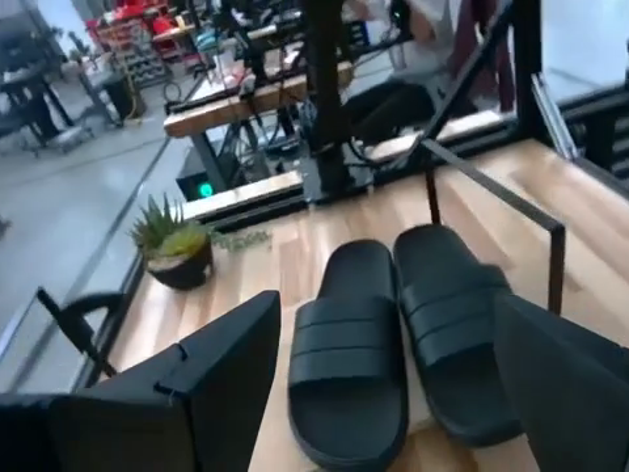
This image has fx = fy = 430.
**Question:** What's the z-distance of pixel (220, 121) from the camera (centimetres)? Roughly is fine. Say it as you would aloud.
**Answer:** One hundred seventy-eight centimetres

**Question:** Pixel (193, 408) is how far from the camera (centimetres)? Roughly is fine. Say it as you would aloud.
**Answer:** Six centimetres

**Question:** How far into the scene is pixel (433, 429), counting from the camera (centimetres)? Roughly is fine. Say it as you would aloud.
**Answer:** Thirty-six centimetres

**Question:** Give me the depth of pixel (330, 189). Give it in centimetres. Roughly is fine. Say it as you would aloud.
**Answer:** Seventy-seven centimetres

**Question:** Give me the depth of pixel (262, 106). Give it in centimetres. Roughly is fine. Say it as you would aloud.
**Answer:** One hundred seventy-six centimetres

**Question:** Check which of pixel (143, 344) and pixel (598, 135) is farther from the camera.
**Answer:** Pixel (598, 135)

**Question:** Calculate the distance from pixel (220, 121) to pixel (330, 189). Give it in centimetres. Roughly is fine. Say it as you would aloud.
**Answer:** One hundred sixteen centimetres

